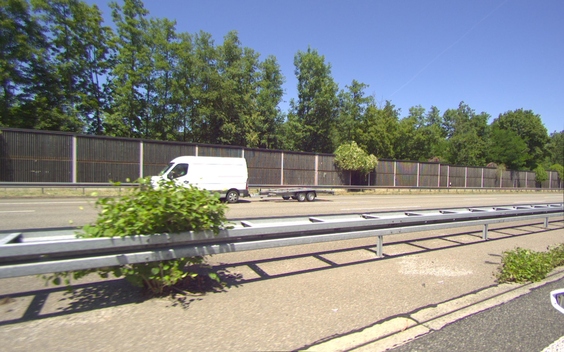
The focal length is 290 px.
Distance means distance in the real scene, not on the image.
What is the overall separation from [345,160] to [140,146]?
18.7 metres

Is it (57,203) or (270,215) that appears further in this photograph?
(57,203)

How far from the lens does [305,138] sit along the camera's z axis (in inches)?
1207

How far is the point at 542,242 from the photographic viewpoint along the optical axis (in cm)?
715

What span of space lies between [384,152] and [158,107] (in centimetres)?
2837

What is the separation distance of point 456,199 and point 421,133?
741 inches

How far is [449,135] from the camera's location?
170ft

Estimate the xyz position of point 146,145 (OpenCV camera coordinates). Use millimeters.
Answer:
(-10184, -2344, 21437)

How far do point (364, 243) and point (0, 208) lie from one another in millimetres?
12700

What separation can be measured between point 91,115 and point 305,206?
22110 millimetres

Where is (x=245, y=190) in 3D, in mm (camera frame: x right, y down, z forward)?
(-2197, 665, 16371)

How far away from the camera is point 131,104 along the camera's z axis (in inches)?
871

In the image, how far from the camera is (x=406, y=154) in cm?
4013

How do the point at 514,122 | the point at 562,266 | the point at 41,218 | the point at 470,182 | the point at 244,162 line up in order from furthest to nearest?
the point at 514,122 → the point at 470,182 → the point at 244,162 → the point at 41,218 → the point at 562,266

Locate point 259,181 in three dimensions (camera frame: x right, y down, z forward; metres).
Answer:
(-1.42, 0.17, 16.79)

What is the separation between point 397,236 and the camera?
7201 mm

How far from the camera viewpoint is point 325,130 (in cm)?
3099

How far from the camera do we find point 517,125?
57.1 m

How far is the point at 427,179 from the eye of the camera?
125 feet

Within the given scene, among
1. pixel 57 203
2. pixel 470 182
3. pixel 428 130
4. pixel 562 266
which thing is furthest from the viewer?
pixel 470 182

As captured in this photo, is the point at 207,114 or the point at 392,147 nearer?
the point at 207,114

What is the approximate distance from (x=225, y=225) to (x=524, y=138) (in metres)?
66.9
